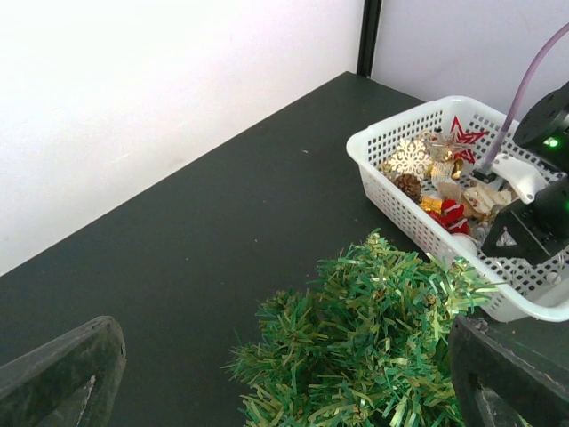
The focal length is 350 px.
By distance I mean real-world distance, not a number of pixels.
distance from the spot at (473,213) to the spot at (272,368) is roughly 45 centimetres
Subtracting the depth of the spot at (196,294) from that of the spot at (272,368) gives -28 centimetres.
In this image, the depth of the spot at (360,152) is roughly 54 centimetres.
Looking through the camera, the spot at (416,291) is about 18 centimetres away.
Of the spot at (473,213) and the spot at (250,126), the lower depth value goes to the spot at (473,213).
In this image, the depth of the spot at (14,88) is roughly 41 centimetres.
